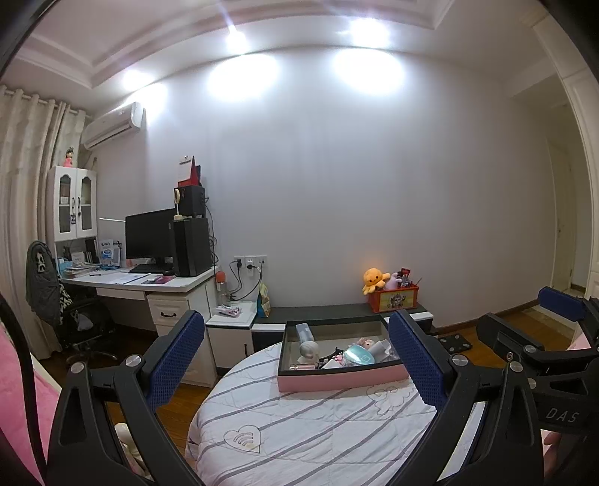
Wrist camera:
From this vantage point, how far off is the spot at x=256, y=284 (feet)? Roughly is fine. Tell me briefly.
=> 5 feet, roughly.
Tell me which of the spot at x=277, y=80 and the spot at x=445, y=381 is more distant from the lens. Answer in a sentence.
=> The spot at x=277, y=80 is the farther one.
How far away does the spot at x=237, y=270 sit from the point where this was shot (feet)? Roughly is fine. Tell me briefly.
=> Maybe 5 feet.
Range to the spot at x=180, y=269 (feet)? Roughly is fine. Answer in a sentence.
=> It's about 4 feet away.
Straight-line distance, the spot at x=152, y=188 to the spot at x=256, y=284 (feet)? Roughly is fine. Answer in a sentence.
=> My estimate is 4 feet.
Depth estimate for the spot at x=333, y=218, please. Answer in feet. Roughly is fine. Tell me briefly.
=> Around 5 feet.
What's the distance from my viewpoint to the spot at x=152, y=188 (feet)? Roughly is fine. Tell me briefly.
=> Approximately 5 feet.
